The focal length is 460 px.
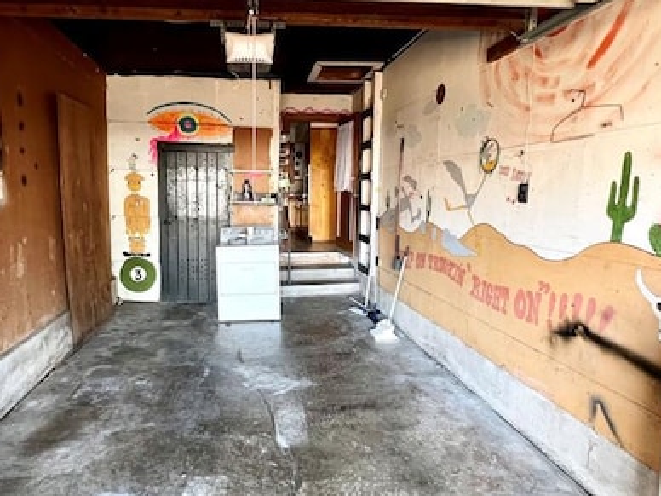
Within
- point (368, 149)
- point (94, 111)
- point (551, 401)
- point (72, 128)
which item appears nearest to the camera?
point (551, 401)

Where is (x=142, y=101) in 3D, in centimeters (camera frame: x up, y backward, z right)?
(182, -536, -235)

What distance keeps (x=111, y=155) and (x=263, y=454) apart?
14.2 ft

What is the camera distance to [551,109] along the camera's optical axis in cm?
273

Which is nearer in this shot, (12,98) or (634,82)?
(634,82)

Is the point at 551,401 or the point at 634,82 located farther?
the point at 551,401

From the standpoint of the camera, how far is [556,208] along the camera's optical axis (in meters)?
2.69

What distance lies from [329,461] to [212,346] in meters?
2.00

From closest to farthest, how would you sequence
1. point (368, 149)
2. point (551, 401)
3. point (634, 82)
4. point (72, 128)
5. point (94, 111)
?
point (634, 82), point (551, 401), point (72, 128), point (94, 111), point (368, 149)

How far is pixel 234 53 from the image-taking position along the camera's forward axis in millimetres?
2767

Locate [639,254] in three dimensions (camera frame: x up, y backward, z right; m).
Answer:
(-0.02, -2.20, 1.32)

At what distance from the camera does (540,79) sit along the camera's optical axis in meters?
2.81

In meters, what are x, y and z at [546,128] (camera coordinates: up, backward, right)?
(0.68, -2.76, 1.19)

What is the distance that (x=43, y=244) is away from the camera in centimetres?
349

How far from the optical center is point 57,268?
12.3 feet

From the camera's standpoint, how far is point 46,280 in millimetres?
3550

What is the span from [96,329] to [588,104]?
455cm

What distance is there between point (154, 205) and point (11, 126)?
252 cm

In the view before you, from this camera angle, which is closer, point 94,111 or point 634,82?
point 634,82

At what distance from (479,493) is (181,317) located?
144 inches

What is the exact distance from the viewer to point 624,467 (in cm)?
226

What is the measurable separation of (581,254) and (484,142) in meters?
1.18

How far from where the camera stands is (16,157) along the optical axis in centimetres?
308
